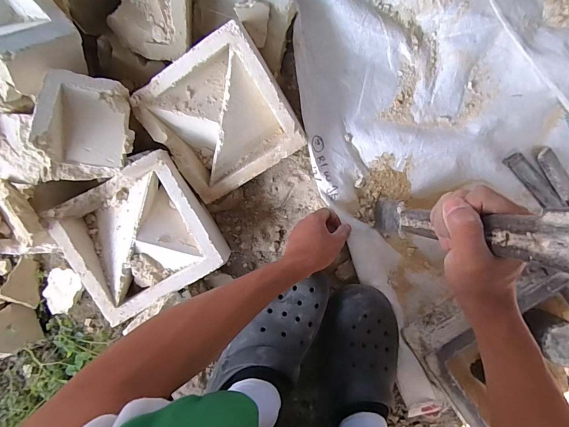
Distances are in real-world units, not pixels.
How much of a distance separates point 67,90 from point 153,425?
1.378 feet

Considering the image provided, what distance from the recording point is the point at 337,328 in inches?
19.65

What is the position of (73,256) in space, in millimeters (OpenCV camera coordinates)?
(-311, 63, 481)

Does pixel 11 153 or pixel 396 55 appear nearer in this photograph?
pixel 11 153

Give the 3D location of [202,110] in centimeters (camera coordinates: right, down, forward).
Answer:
(-12.4, -15.6, 49.2)

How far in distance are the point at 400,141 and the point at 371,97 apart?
0.312 feet

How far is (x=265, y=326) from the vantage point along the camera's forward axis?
465 millimetres

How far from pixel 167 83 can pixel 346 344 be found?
46.0 centimetres

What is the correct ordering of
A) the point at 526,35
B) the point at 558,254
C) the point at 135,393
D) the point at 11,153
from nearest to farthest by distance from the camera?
the point at 558,254
the point at 135,393
the point at 11,153
the point at 526,35

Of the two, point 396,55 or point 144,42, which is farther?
point 396,55

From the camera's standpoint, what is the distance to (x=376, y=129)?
1.840 feet

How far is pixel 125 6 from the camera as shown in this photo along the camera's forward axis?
48.2 cm

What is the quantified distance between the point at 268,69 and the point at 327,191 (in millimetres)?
228

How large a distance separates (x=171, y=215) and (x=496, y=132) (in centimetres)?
53.8

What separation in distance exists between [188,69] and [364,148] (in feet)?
1.006

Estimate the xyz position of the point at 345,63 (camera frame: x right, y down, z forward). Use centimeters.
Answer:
(10.6, -26.1, 56.8)

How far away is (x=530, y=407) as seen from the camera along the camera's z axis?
27.1 cm

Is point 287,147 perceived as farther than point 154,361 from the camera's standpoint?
Yes

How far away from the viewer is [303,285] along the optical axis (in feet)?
1.573

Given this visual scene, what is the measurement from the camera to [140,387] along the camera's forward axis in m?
0.264

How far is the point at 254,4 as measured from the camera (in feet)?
1.618

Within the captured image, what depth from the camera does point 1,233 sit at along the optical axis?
0.522m

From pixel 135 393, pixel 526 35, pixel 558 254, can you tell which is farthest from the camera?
pixel 526 35
